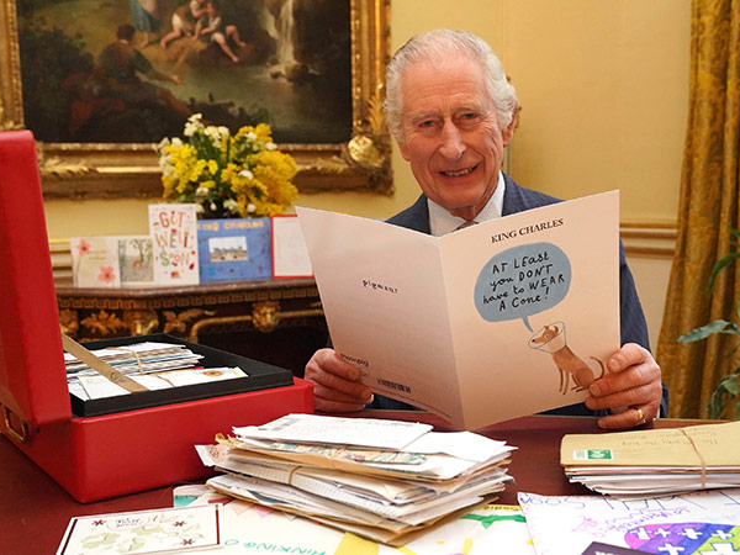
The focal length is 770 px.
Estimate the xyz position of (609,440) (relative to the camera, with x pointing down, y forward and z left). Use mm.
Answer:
(228, 1075, -335)

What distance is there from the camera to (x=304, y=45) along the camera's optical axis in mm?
3900

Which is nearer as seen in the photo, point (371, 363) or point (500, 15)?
point (371, 363)

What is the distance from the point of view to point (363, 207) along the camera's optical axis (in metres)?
4.15

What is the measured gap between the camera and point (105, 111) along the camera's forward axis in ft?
11.5

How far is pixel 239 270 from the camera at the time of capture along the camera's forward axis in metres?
3.10

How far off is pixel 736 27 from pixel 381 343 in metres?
2.35

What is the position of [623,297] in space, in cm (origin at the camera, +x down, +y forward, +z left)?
(4, 166, -55)

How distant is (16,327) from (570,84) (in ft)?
11.7

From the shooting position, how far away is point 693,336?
7.83 feet

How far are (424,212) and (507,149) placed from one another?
8.48 ft

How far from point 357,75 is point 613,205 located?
10.2 ft

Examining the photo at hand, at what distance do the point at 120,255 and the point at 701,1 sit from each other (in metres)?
2.49

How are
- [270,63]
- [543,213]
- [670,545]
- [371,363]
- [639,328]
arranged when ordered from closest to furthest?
[670,545], [543,213], [371,363], [639,328], [270,63]

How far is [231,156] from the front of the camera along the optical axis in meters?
3.12

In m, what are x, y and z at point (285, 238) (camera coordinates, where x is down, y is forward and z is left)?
(-0.16, 3.13, 0.35)

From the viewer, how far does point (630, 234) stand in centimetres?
362

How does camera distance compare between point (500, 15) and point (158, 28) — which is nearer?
point (158, 28)

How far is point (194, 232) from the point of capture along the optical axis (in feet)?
9.69

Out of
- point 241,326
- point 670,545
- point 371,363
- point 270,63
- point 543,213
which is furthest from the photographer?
point 270,63

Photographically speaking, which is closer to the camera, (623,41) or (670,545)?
(670,545)

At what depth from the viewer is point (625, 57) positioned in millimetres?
3600

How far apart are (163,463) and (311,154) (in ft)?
10.1
